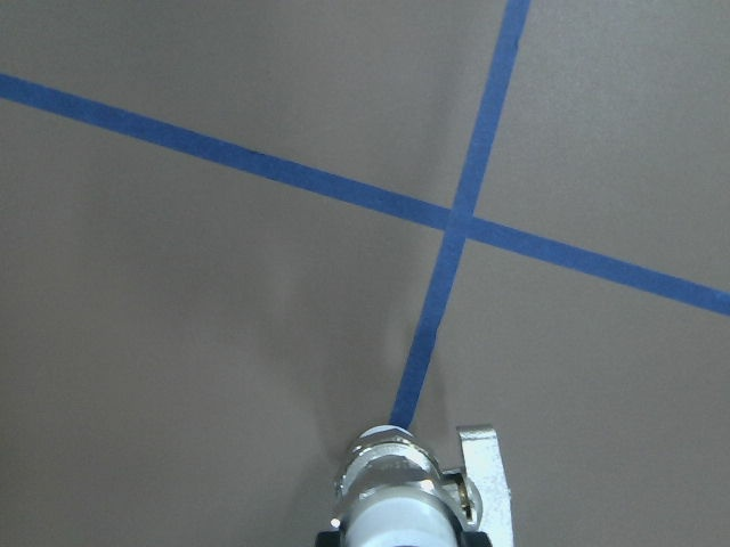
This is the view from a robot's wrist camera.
So how far is the surface at 534,171 from the surface at 631,324 (centimeters)? Just the number.

8.3

How far would I have to move to get from the surface at 647,271 to the surface at 144,300 in a straight line (centimeters)? Just the number.

22.6

What's the depth to the surface at 647,271 (centimeters)? Just the number.

24.1

